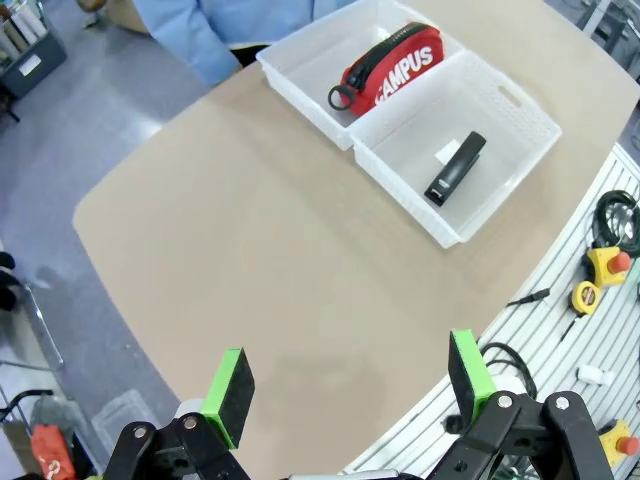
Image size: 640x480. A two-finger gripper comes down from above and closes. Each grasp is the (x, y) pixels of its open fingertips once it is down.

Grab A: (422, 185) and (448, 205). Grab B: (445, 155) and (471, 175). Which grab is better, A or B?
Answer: B

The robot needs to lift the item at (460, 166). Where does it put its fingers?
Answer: [[441, 161], [467, 181]]

